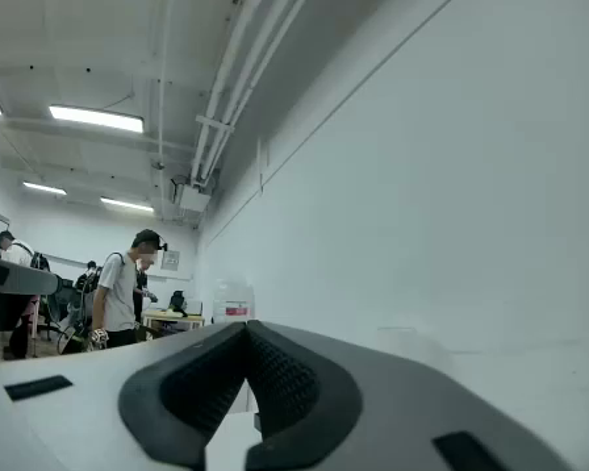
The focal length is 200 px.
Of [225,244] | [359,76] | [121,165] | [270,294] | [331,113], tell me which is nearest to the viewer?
[359,76]

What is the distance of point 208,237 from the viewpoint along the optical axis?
13.038 ft

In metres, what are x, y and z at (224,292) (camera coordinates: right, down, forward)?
(-0.536, 0.458, 1.459)

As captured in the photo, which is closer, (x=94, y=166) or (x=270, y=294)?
(x=270, y=294)

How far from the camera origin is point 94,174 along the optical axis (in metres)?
3.170

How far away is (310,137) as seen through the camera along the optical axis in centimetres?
119.7

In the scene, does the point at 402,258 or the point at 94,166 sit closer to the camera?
the point at 402,258

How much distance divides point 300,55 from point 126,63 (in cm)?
224.7

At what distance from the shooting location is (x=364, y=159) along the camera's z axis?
2.690ft

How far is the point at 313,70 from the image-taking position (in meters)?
1.264

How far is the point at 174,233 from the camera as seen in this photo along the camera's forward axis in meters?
5.508

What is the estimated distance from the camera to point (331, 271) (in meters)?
0.903

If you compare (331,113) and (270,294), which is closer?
(331,113)

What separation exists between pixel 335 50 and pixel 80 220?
24.219 ft

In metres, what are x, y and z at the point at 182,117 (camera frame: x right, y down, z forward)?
(-1.675, -1.842, 2.429)

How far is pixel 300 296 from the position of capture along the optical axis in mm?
1061

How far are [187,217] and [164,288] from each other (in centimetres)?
230.6

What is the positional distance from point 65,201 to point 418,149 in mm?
8132

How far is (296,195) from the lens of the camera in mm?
1262

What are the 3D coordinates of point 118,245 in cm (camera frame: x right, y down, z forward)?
(-518.2, 39.0, 448.7)

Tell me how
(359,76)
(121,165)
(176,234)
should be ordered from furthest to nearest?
(176,234) > (121,165) > (359,76)

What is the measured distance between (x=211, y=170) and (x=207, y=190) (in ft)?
3.416

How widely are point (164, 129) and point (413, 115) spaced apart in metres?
3.458
